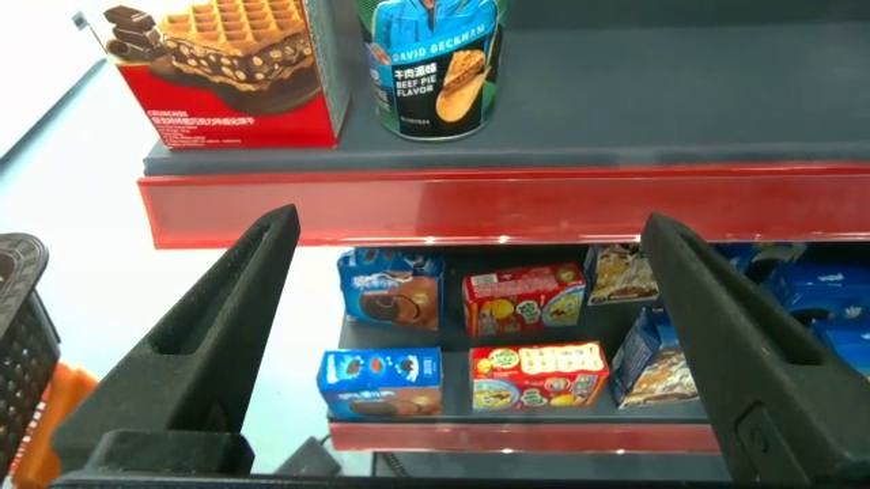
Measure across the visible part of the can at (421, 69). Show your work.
True size ≈ 5.9 cm
Edges: (370, 69), (495, 69)
Apparent size = 495 - 370 = 125 px
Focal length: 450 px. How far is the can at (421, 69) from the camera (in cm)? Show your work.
Distance from the camera = focal length × true size / apparent size = 450 × 5.9 / 125 = 21.2 cm
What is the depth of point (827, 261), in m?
0.493
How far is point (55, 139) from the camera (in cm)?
175.5
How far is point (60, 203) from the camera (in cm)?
155.0
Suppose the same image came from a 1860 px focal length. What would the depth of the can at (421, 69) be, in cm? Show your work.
Distance from the camera = focal length × true size / apparent size = 1860 × 5.9 / 125 = 87.8 cm
